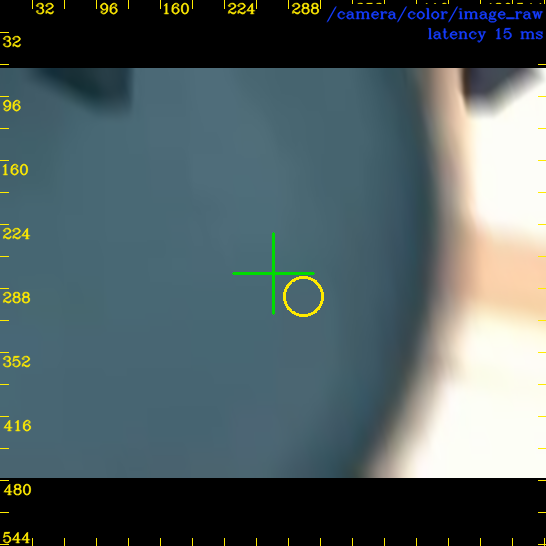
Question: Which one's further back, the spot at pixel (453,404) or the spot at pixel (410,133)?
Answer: spot at pixel (453,404)

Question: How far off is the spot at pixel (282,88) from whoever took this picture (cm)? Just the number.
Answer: 20.2

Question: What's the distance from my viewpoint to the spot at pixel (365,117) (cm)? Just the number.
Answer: 20.7

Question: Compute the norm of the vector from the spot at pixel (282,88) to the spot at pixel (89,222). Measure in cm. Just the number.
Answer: 5.4

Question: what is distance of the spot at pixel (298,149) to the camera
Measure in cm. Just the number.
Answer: 20.6

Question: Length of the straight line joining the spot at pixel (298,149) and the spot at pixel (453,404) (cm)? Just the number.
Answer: 11.4

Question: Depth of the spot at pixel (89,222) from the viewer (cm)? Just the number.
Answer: 20.1

